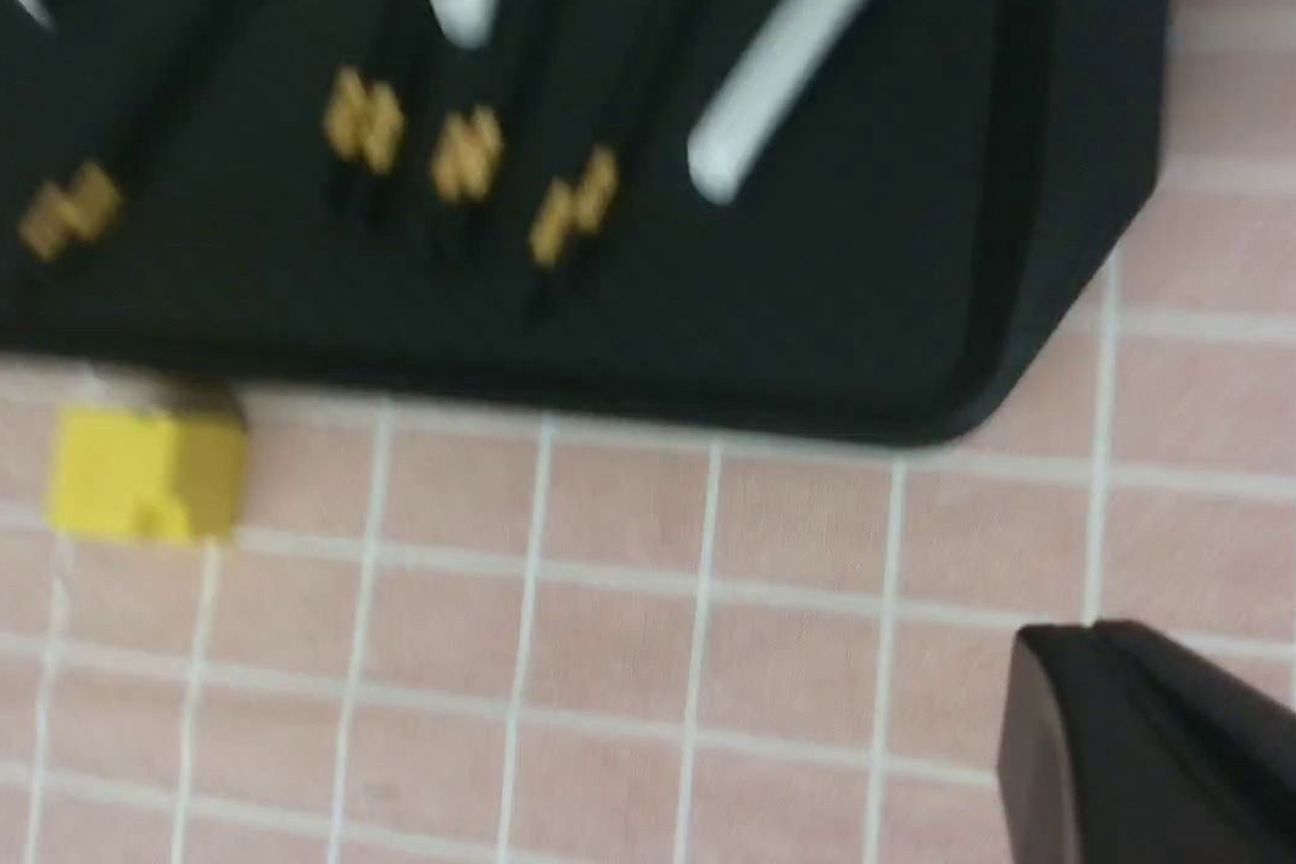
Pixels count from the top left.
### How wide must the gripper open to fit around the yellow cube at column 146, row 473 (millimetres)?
35

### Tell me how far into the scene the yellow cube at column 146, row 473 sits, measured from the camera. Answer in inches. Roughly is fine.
12

